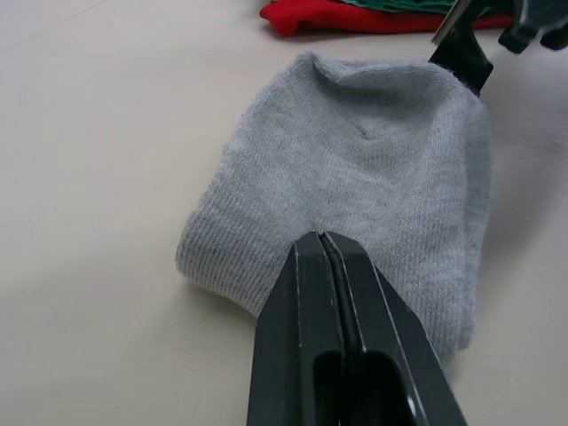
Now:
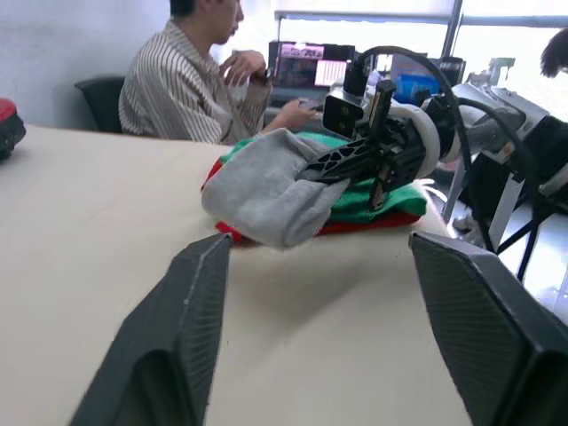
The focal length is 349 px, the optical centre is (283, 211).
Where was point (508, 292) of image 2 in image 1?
on the gripper
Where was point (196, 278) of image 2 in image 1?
on the gripper
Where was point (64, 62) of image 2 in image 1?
out of view
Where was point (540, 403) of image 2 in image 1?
on the gripper
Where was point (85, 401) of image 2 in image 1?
on the gripper
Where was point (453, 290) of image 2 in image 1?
on the gripper
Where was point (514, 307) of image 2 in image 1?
on the gripper
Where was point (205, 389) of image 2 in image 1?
on the gripper
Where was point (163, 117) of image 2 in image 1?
out of view
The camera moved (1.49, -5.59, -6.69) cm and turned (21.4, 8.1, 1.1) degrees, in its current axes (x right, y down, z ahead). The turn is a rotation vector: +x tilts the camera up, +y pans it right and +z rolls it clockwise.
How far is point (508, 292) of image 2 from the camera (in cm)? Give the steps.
In image 1: it moves with the camera, so can't triangulate
Depth ≈ 6.2 cm
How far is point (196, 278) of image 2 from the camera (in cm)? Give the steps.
In image 1: it moves with the camera, so can't triangulate
Depth ≈ 6.8 cm
